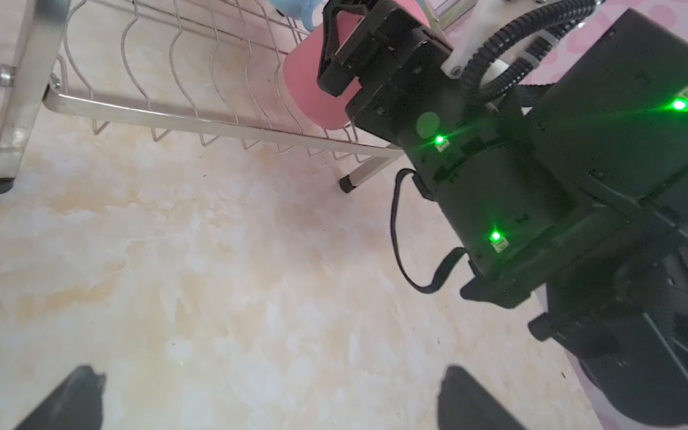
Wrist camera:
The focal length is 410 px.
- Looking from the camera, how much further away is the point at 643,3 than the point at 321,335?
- 32.5 cm.
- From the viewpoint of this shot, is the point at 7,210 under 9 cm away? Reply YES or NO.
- NO.
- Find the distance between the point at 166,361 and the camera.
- 23.2 cm.
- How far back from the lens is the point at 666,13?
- 64.6 cm.
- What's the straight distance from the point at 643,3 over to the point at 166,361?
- 77.4 cm.
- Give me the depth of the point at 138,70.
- 28.7 cm.
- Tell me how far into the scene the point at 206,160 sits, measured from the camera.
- 30.7 cm.
